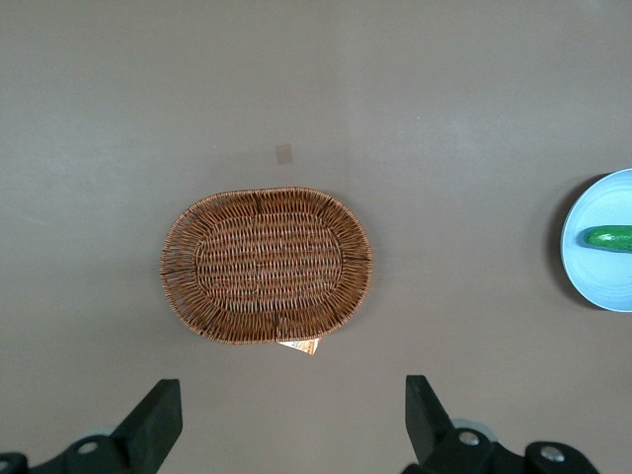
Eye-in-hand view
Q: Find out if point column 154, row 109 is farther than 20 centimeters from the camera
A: yes
